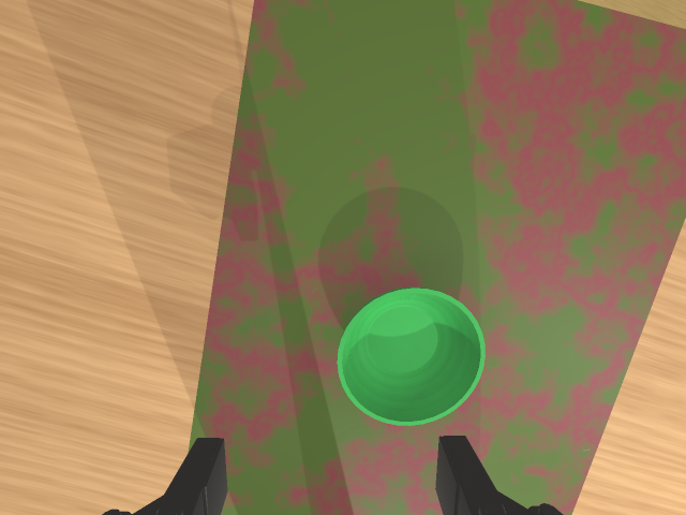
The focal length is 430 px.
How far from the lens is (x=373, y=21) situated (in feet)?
0.838

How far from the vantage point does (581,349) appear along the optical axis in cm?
31.4

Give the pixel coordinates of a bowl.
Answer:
[411,356]

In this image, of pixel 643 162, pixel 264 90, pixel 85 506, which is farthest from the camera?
pixel 85 506

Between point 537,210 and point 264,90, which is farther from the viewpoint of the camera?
point 537,210

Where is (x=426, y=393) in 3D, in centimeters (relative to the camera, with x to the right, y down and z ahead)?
(5.8, 9.4, 29.7)

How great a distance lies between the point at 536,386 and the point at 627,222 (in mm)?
133

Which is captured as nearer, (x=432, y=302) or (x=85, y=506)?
(x=432, y=302)

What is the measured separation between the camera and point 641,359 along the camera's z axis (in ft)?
1.048

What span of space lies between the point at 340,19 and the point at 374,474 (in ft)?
1.040

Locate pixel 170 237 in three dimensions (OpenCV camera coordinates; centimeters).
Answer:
(-11.2, -1.3, 27.8)

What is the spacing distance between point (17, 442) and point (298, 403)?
20.1cm

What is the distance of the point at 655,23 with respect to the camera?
265 millimetres

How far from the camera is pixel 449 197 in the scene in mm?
282

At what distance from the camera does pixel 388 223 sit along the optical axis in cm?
28.4

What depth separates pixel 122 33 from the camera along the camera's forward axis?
249mm

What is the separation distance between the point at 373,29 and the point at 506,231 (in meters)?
0.154

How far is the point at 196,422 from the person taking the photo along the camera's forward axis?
30.9 centimetres
